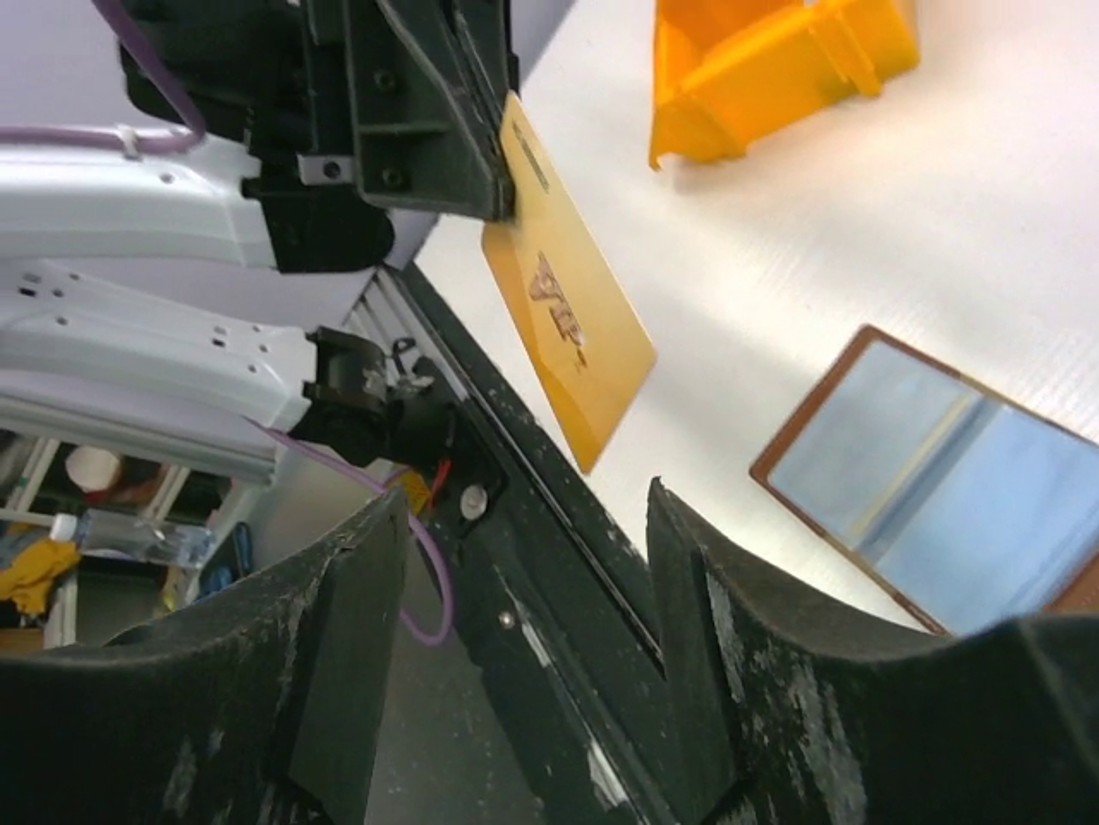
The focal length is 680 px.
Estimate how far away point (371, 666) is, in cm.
11.5
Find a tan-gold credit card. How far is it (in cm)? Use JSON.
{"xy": [586, 339], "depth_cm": 15.3}
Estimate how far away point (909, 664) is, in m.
0.042
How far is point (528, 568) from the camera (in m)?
0.491
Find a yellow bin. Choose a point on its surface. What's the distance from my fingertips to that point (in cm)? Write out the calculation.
Where the fingertips would meet: at (526, 505), depth ≈ 14.9 cm
Yellow bin: at (742, 67), depth ≈ 38.7 cm
Ahead = object depth - fingertip depth = 38.7 - 14.9 = 23.8 cm
Right of the fingertips ≈ 11.5 cm
Down from the fingertips ≈ -22.1 cm
Straight-line distance = √(ahead² + right² + down²) = √(23.8² + 11.5² + (-22.1)²) = 34.5 cm
